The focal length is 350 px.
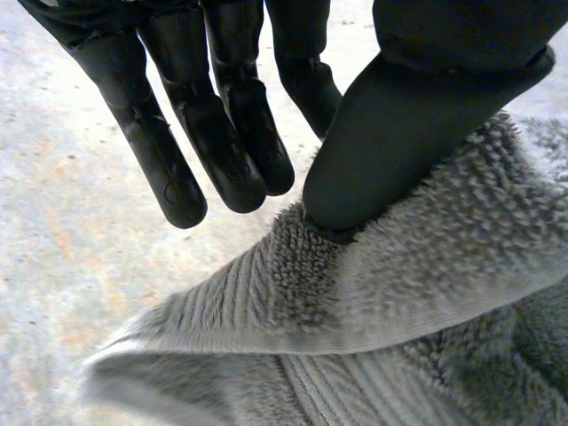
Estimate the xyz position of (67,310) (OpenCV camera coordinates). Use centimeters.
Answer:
(-40.6, 17.6, 64.4)

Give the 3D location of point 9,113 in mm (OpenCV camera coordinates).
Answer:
(-561, -210, 703)

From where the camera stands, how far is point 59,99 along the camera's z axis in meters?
0.730

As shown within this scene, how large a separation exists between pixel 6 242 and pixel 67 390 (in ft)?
0.969

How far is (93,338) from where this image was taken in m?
0.642

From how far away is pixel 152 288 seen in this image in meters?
0.682

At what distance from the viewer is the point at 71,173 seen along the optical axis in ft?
2.299

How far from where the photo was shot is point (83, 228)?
68.2cm

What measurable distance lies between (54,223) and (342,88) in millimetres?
714

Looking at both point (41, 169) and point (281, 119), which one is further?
point (281, 119)

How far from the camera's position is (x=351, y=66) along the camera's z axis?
90.1cm

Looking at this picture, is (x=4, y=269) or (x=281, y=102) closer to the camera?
(x=4, y=269)

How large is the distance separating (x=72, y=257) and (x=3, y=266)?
0.115m

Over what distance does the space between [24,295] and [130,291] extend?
0.606 feet

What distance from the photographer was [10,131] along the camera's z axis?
2.289 ft

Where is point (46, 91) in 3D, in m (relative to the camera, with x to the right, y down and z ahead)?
(-0.503, -0.262, 0.729)

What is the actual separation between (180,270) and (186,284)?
0.102ft

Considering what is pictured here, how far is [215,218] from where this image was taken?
73.7cm

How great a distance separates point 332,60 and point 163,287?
68.4 cm

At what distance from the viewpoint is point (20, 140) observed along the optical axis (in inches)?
27.42

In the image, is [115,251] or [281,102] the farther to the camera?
[281,102]
